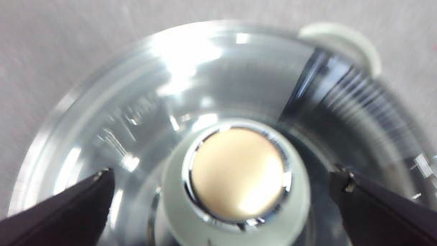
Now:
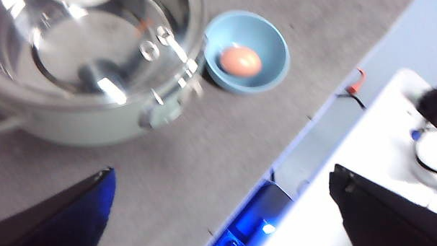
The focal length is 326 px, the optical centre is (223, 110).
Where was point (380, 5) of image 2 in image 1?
out of view
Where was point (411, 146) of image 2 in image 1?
out of view
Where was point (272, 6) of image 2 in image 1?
out of view
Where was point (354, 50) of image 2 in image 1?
out of view
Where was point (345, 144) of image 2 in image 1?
out of view
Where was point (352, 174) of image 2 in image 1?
on the gripper
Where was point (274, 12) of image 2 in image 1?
out of view
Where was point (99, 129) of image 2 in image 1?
out of view
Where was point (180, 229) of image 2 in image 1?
out of view
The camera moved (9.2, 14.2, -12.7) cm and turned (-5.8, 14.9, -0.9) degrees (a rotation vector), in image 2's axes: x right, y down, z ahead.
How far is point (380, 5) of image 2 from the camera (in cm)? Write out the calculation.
Same point in image 1: out of view, so can't triangulate
Estimated depth ≈ 59.9 cm
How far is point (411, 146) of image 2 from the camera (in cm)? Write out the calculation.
Same point in image 1: out of view, so can't triangulate
Estimated depth ≈ 50.9 cm
